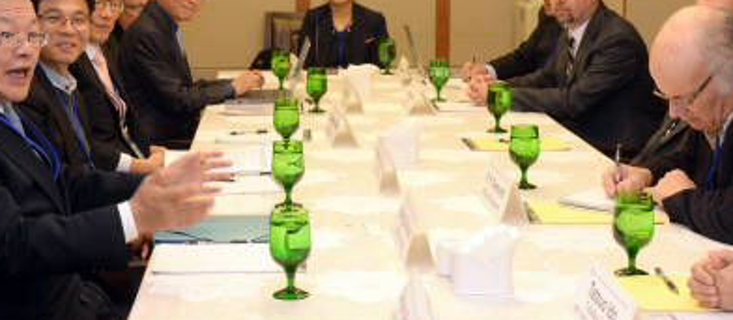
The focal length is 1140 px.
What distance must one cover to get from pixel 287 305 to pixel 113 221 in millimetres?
489

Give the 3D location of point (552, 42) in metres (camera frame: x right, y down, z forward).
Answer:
(1.05, -0.67, 6.45)

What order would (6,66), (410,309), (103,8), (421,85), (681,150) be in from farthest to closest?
(421,85)
(103,8)
(681,150)
(6,66)
(410,309)

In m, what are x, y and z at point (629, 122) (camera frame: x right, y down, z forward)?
(1.19, -0.17, 5.20)

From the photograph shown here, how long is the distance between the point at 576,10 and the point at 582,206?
2.62 meters

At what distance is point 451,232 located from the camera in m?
2.57

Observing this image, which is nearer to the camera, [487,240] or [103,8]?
[487,240]

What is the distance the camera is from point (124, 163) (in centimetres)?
395

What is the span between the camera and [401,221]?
2.43 m

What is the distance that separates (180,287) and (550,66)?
159 inches

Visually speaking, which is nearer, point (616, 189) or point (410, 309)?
point (410, 309)

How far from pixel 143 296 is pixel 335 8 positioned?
5071 millimetres

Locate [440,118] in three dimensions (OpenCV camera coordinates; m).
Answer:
(0.29, -0.16, 4.48)

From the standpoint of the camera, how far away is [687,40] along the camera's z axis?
289 cm

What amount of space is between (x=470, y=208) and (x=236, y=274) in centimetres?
79

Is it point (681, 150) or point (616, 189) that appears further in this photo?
point (681, 150)

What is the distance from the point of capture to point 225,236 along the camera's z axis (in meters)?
2.52

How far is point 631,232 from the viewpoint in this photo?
84.7 inches

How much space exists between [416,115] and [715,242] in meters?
2.12

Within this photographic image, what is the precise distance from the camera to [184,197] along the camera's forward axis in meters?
2.24

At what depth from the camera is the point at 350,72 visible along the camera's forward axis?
5.04 m

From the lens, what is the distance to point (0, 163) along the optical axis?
246 cm

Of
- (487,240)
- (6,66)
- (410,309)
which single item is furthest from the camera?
(6,66)
